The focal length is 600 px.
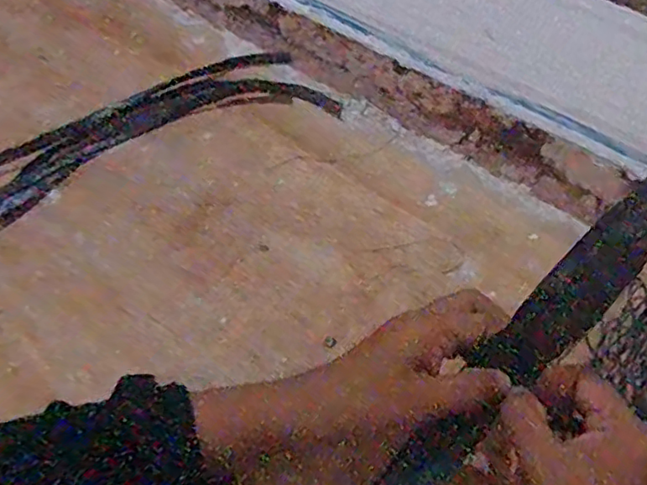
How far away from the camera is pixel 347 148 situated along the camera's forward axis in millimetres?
500

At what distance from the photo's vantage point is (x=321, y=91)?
1.750ft

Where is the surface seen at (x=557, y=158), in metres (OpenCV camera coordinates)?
(0.189, -0.068, 0.467)

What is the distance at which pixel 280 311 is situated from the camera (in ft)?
1.38

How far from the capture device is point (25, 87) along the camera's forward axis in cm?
54.2

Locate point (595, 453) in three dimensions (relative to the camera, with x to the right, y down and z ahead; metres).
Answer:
(0.165, 0.128, 0.355)

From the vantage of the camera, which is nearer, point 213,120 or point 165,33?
point 213,120

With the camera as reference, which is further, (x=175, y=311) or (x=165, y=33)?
(x=165, y=33)

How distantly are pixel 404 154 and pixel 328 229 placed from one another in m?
0.10

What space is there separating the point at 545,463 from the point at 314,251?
0.21 metres

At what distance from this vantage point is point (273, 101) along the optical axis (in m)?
0.53

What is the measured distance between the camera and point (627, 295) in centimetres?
41.2

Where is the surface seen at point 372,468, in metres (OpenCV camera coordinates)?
(0.030, 0.132, 0.359)

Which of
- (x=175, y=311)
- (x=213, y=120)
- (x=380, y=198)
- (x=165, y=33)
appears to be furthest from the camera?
(x=165, y=33)

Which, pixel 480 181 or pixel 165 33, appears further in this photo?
pixel 165 33

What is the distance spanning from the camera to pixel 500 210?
1.510 feet

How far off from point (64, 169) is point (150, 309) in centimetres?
13.8

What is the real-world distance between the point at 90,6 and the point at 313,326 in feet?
1.30

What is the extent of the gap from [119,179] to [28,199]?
0.06m

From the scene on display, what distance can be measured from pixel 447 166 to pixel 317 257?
5.43 inches

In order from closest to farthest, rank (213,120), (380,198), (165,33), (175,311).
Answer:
1. (175,311)
2. (380,198)
3. (213,120)
4. (165,33)

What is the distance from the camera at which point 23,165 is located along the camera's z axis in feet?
1.56

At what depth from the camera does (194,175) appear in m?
0.49
